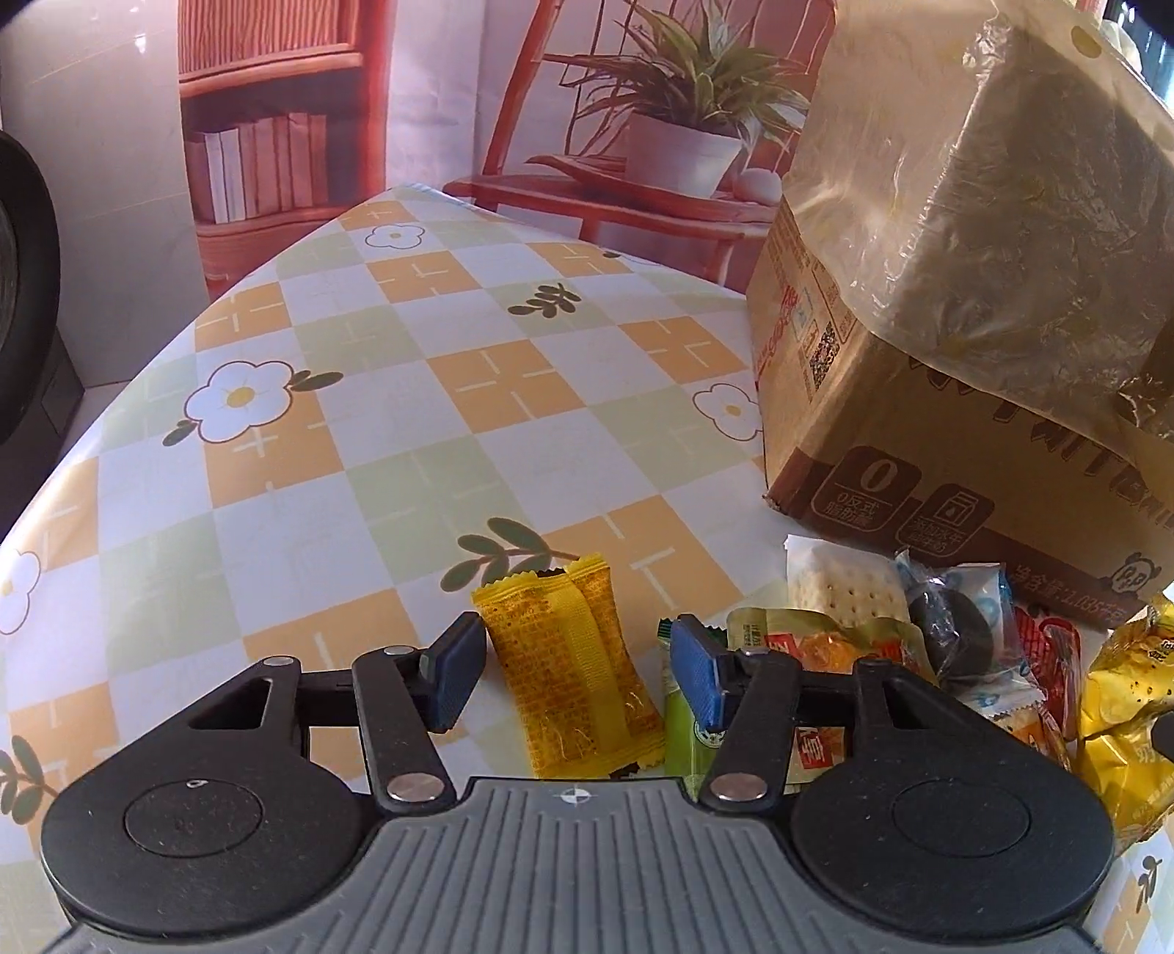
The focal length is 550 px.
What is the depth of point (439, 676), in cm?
10.1
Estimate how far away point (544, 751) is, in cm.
13.5
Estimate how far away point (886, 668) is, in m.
0.087
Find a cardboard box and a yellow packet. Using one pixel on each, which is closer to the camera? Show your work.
Cardboard box: pixel (886, 455), depth ≈ 18.3 cm
Yellow packet: pixel (588, 713), depth ≈ 13.8 cm
Compare the depths: 13.8 < 18.3
Closer to the camera: yellow packet
